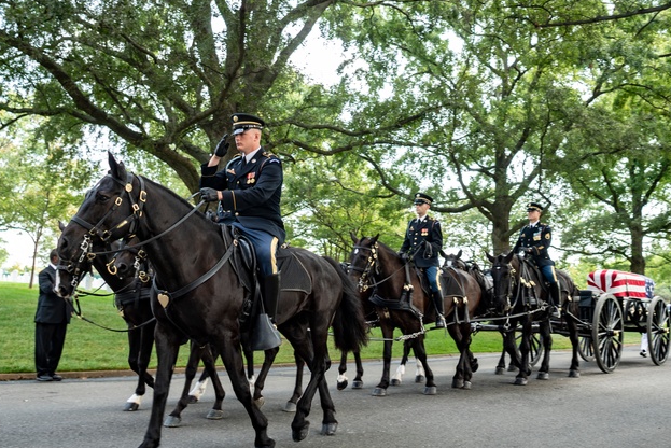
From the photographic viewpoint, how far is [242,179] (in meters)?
7.58

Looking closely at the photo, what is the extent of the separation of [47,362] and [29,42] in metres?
6.28

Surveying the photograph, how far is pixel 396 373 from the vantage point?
1479cm

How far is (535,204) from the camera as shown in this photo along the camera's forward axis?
50.7 feet

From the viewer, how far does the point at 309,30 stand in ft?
62.2

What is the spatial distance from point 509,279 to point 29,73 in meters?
11.5

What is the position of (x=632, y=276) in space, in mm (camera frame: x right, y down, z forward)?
(7115, 1242, 17806)

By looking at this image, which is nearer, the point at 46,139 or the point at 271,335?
the point at 271,335

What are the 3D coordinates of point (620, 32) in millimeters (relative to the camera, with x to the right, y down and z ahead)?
(11268, -7541, 28786)

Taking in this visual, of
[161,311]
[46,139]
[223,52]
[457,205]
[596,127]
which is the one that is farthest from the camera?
[457,205]

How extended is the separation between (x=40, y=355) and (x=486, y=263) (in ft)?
28.0

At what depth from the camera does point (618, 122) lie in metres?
26.4

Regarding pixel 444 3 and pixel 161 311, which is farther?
pixel 444 3

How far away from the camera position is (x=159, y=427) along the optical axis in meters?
6.36

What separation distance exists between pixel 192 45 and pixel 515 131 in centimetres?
1353

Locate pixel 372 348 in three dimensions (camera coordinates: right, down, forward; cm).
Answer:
(106, 356, 2169)

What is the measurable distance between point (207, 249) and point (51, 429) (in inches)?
111

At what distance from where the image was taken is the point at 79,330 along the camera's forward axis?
20311mm

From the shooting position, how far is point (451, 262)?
45.9 ft

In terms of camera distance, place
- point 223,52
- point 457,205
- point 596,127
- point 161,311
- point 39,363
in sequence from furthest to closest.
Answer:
point 457,205 > point 596,127 > point 223,52 > point 39,363 > point 161,311

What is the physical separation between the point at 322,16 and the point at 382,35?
4.39 meters

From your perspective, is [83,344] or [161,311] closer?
[161,311]

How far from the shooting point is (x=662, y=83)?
3014 centimetres
